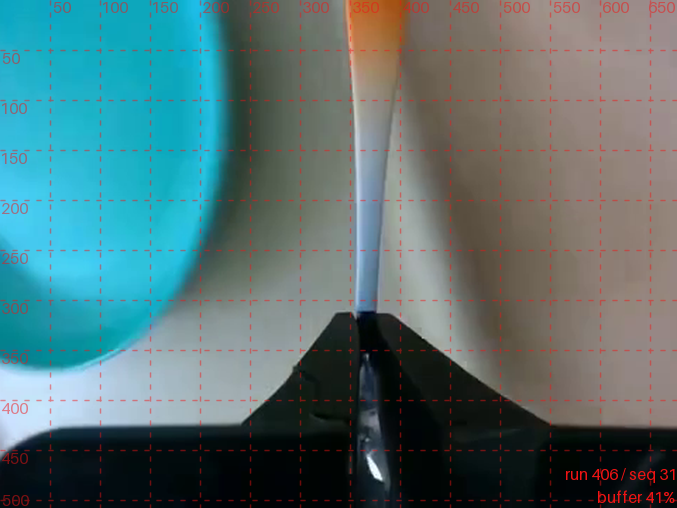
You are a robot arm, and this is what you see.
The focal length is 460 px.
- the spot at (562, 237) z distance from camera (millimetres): 178
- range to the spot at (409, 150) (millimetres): 183
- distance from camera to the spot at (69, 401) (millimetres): 285
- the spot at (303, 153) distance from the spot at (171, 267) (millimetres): 77
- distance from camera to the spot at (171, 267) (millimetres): 201
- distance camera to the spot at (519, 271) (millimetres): 180
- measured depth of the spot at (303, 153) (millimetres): 203
